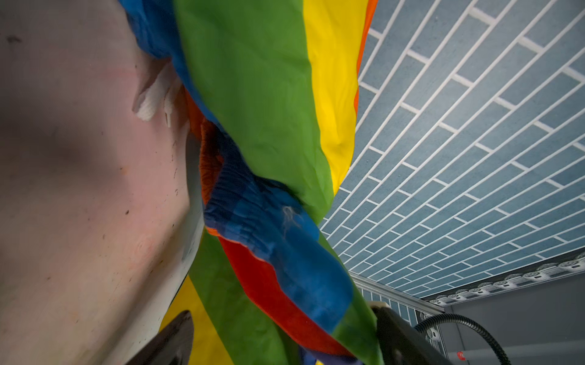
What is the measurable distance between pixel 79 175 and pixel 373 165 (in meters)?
0.479

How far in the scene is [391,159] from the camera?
0.446 meters

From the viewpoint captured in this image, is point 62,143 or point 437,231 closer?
point 62,143

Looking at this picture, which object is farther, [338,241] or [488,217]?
[338,241]

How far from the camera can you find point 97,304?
0.148 meters

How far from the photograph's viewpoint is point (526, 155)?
0.381 meters

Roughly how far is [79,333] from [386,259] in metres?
0.769

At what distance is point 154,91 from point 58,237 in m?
0.088

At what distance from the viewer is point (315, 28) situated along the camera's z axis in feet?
0.342

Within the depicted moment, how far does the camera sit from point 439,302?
857 millimetres

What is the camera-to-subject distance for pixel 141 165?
139mm

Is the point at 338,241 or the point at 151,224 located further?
the point at 338,241

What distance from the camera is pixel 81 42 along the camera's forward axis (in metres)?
0.077

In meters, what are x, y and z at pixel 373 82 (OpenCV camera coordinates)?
(0.153, -0.187, 0.354)

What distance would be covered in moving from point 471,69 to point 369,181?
0.249 m

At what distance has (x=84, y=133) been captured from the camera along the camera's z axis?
0.091 meters

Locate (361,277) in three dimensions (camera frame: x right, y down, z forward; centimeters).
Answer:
(31.2, 30.3, 83.1)

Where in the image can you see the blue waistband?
[253,215]
